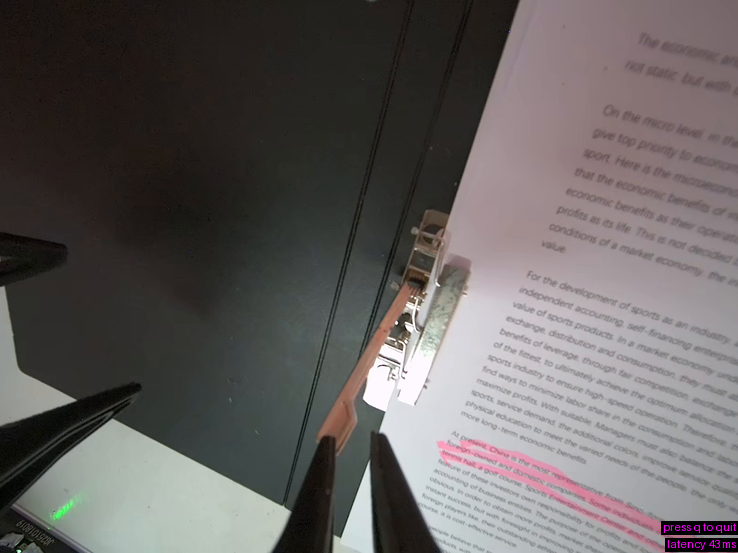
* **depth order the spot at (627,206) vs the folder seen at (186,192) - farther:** The folder seen at (186,192)
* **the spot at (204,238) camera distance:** 15.7 cm
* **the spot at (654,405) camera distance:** 13.7 cm
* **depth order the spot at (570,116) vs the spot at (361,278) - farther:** The spot at (361,278)
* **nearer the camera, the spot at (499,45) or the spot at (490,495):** The spot at (499,45)
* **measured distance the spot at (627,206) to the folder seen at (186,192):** 18.8 cm
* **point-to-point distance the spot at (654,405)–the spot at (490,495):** 8.6 cm
